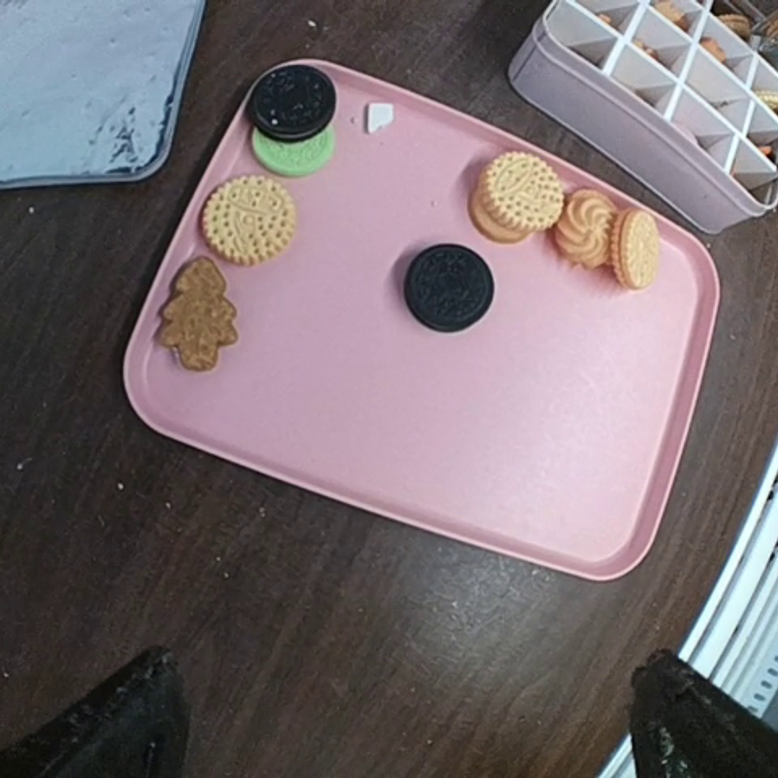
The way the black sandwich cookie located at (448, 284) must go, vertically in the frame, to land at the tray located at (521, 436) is down.
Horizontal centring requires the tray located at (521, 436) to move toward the left.
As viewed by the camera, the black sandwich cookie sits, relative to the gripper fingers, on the right.
